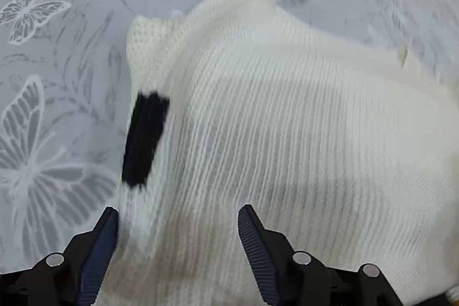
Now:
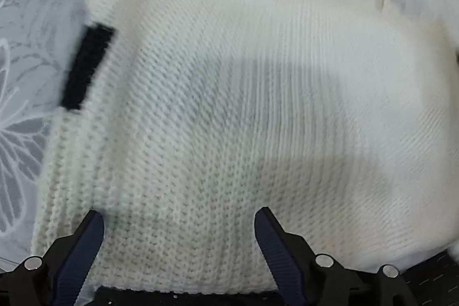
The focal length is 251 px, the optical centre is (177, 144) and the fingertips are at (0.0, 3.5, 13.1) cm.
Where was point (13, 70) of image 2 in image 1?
[48, 112]
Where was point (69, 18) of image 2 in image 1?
[107, 63]
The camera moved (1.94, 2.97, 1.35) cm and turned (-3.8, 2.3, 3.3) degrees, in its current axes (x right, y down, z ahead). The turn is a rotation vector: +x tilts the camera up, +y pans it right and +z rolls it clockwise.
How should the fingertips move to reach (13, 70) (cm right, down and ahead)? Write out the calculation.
Match in image 1: (48, 112)
Lens distortion: too large to triangulate
Depth ≈ 17.3 cm
Right of the camera ≈ -13.9 cm
Down from the camera ≈ -6.2 cm
Offset = (right, down, depth) − fingertips = (-13.9, -6.2, 17.3) − (0.0, 3.5, 13.1) = (-13.9, -9.7, 4.2) cm
Between the fingers? no
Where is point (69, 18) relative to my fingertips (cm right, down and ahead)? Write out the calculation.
Match in image 1: (107, 63)
Lens distortion: too large to triangulate
Depth ≈ 18.5 cm
Right of the camera ≈ -9.4 cm
Down from the camera ≈ -11.0 cm
Offset = (right, down, depth) − fingertips = (-9.4, -11.0, 18.5) − (0.0, 3.5, 13.1) = (-9.4, -14.5, 5.4) cm
Between the fingers? no
